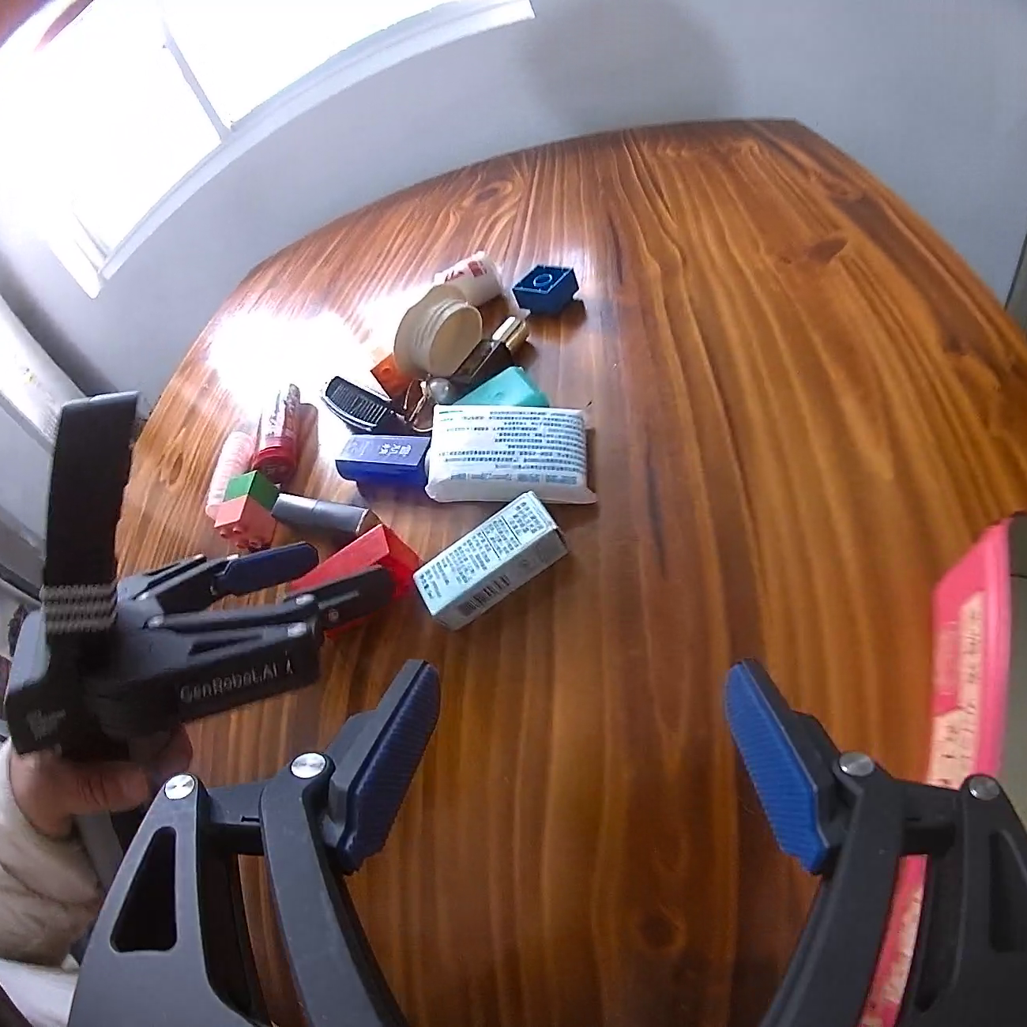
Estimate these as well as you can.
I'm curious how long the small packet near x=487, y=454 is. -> 7.3 centimetres
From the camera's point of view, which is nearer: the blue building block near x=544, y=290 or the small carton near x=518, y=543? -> the small carton
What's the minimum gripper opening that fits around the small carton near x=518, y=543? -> 3.1 centimetres
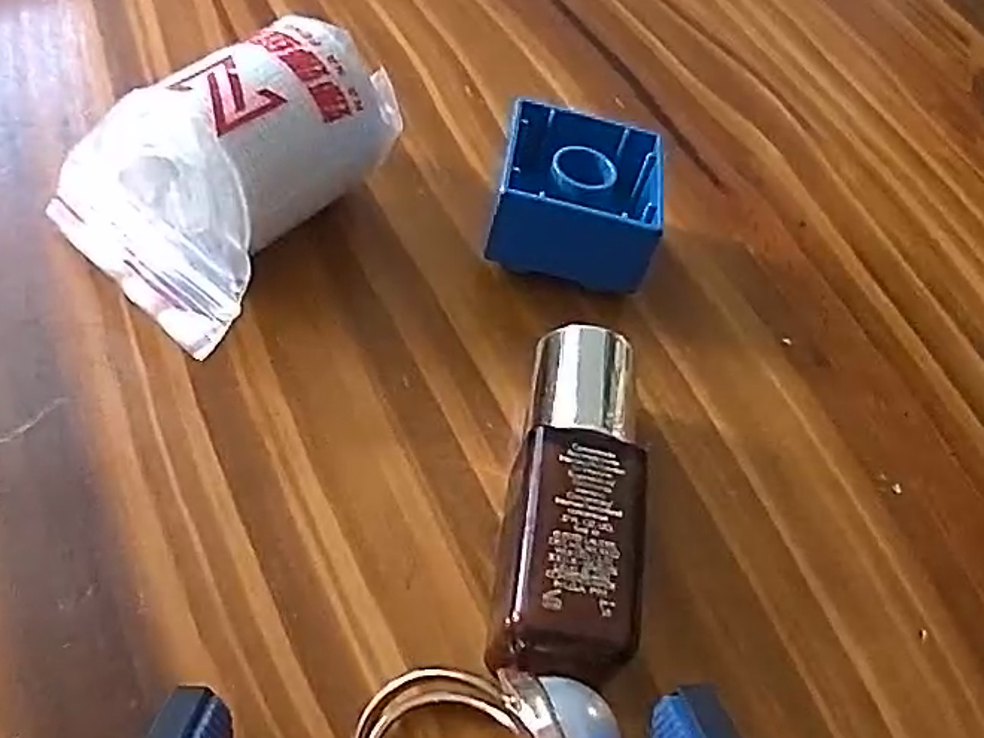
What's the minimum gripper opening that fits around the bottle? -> 2.1 centimetres
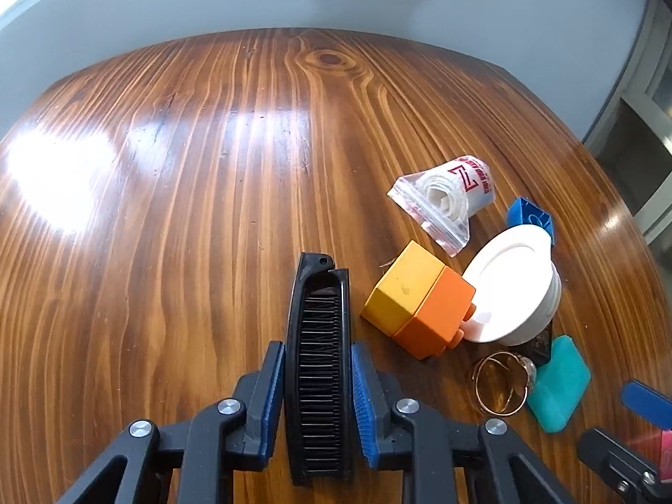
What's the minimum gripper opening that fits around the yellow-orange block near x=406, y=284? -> 1.9 centimetres
